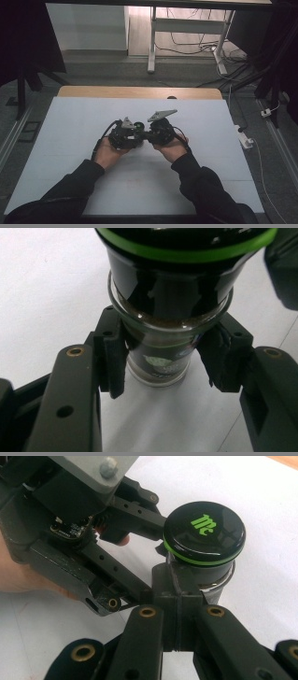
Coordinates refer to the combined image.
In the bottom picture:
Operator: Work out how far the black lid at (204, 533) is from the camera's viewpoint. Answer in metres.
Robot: ~0.099 m.
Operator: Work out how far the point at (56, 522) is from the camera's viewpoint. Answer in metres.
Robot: ~0.083 m.
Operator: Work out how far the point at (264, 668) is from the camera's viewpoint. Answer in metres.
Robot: ~0.057 m.
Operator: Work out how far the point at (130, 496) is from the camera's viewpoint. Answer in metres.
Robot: ~0.132 m.
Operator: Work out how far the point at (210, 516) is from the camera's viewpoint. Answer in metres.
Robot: ~0.105 m.
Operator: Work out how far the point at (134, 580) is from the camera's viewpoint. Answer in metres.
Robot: ~0.098 m.
